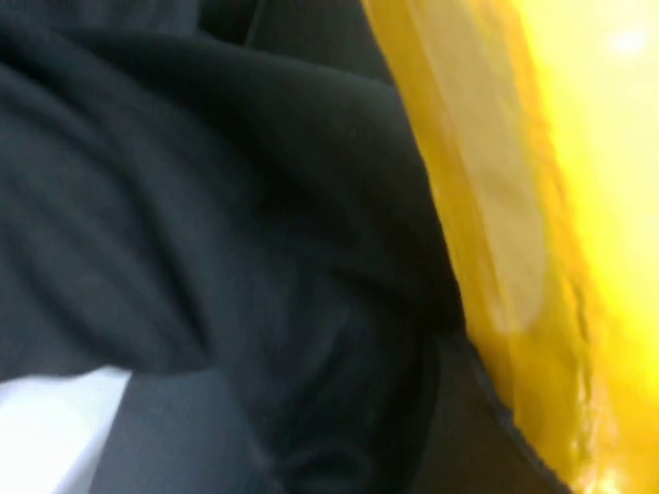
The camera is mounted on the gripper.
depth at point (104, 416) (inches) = 17.9
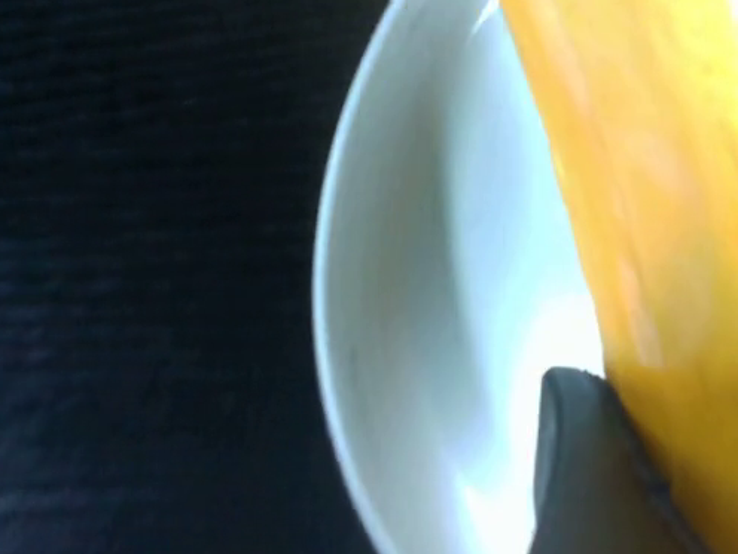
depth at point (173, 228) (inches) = 6.4
